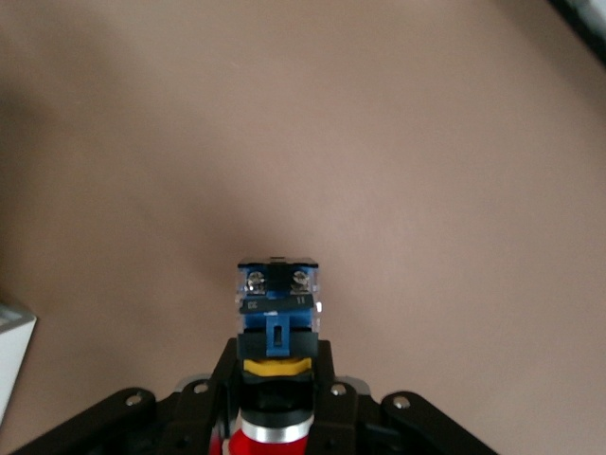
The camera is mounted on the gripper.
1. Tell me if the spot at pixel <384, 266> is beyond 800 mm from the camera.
no
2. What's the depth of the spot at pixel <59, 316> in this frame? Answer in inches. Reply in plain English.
The range from the camera to the spot at pixel <59, 316> is 14.9 in.
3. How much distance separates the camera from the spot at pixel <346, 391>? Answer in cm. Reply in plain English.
The spot at pixel <346, 391> sits 11.6 cm from the camera.
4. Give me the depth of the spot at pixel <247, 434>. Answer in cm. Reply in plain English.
From the viewpoint of this photo, the spot at pixel <247, 434> is 13.4 cm away.
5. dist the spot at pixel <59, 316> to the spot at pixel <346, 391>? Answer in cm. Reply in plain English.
Taking depth into account, the spot at pixel <59, 316> and the spot at pixel <346, 391> are 37.7 cm apart.
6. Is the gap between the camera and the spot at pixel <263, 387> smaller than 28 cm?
yes
